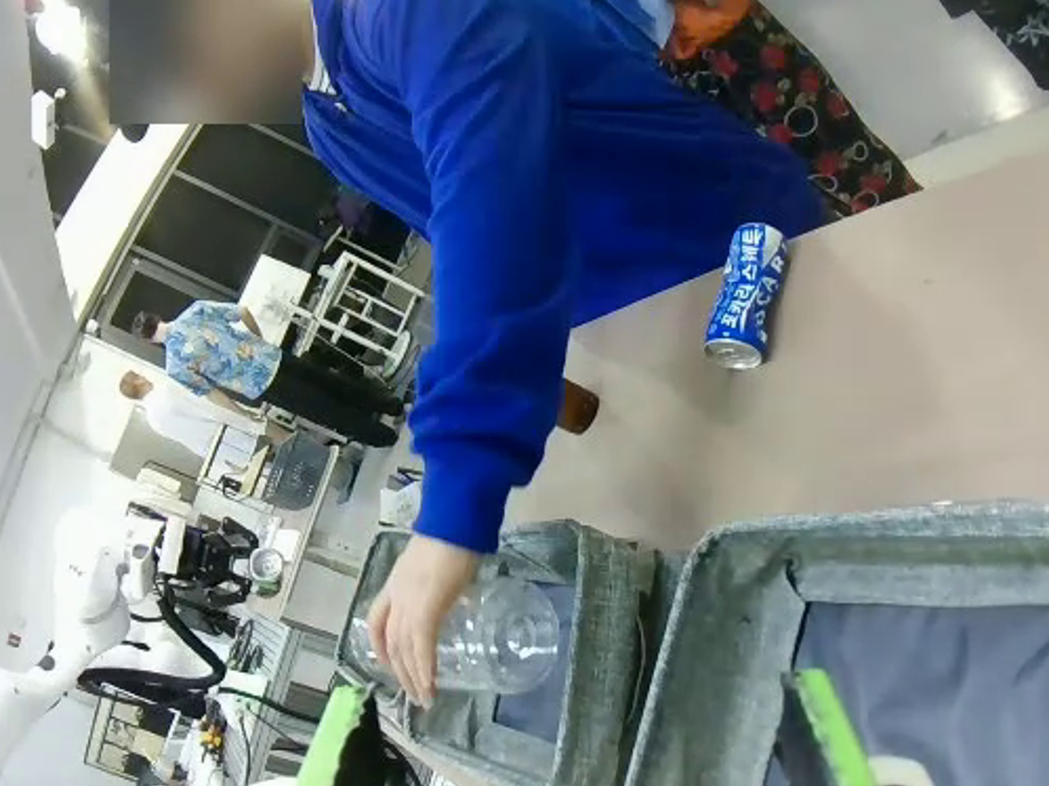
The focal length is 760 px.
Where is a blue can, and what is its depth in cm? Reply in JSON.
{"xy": [759, 251], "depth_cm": 63.7}
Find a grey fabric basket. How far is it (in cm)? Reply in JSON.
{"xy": [749, 625], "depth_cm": 51.3}
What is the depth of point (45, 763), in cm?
483.2
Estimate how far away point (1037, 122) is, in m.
1.455
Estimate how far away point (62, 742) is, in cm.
491.2
